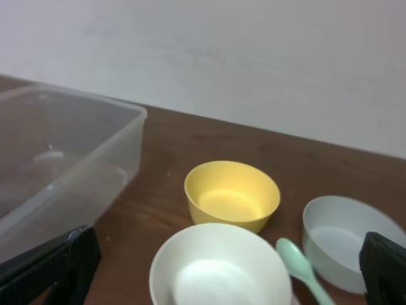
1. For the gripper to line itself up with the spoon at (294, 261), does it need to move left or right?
right
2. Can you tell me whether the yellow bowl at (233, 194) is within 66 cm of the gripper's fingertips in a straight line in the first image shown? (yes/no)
yes
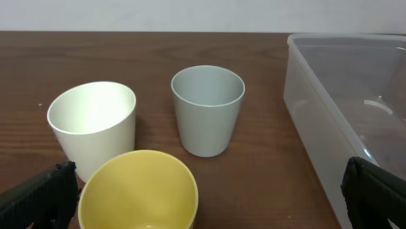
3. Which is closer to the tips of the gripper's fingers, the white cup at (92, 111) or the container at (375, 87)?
white cup
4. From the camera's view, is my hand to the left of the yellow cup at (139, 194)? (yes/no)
no
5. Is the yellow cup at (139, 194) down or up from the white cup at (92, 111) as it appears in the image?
down
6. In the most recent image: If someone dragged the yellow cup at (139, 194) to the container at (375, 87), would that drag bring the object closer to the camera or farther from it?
farther
